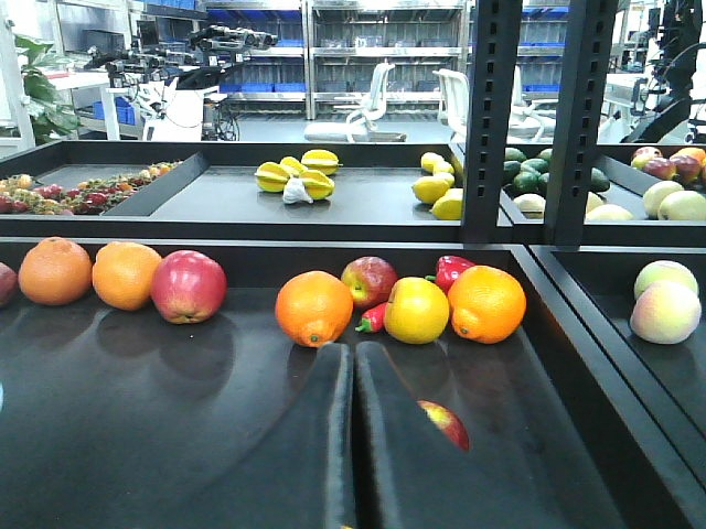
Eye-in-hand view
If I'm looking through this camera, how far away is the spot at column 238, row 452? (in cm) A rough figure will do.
50 cm.

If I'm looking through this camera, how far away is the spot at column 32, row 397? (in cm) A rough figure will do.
58 cm.

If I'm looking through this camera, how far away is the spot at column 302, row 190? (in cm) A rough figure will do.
120 cm.

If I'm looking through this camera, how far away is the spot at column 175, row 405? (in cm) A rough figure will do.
56 cm.

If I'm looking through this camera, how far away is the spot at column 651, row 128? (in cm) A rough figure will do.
233 cm.

